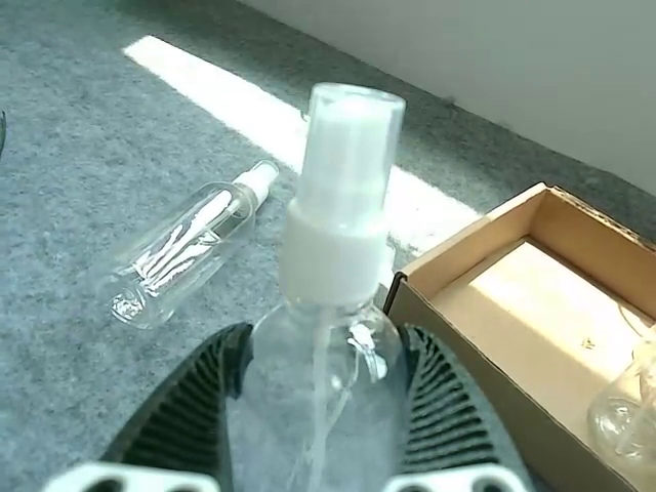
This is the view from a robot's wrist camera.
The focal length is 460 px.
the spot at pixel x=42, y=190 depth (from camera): 29.1cm
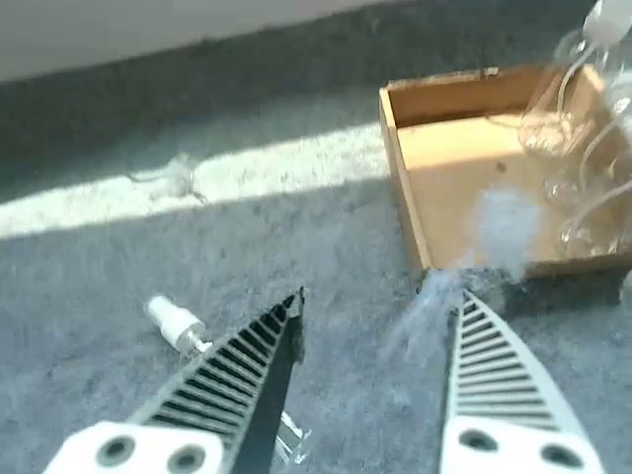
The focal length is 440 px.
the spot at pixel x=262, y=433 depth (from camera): 9.5cm
